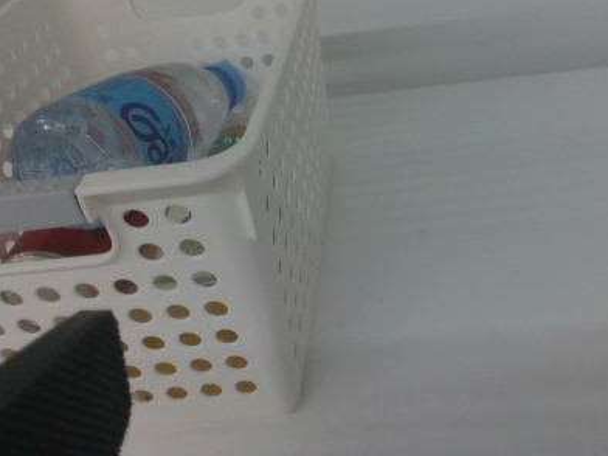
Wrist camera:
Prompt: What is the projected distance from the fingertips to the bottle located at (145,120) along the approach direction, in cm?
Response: The bottle located at (145,120) is 23.9 cm ahead.

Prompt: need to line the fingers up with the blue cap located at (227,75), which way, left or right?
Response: Looks like left.

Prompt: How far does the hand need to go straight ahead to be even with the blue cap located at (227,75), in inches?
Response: Something like 14.1 in.

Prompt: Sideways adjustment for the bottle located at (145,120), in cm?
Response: 11.6 cm to the left or so.

